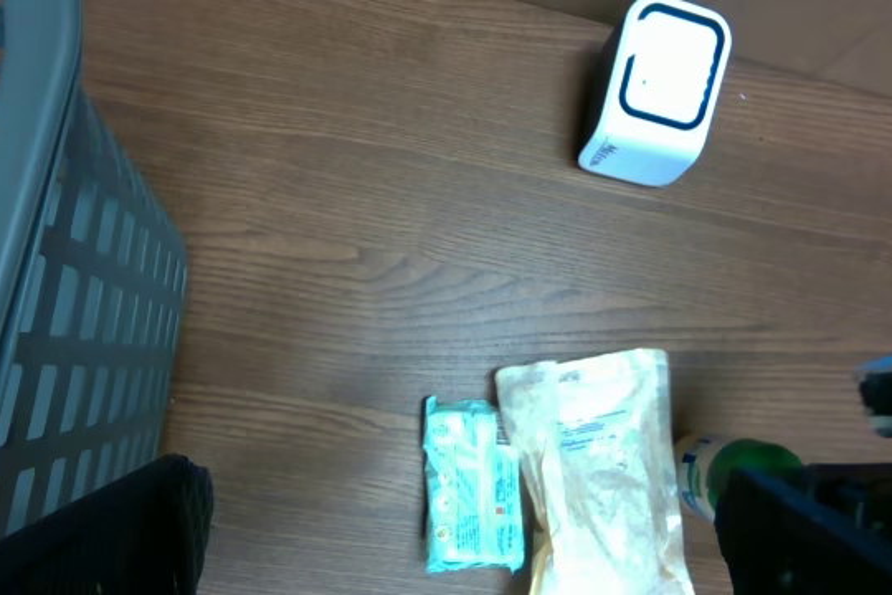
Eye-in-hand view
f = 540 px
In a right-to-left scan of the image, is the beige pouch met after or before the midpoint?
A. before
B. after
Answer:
A. before
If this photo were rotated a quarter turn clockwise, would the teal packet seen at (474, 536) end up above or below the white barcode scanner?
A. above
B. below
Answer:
A. above
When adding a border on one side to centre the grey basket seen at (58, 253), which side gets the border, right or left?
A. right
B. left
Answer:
B. left
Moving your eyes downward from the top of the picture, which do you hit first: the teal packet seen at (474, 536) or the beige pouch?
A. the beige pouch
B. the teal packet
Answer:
A. the beige pouch
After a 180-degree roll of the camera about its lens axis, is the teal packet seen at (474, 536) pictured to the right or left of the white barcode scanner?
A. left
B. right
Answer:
B. right
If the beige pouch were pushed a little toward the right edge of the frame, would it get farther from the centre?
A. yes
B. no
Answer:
A. yes
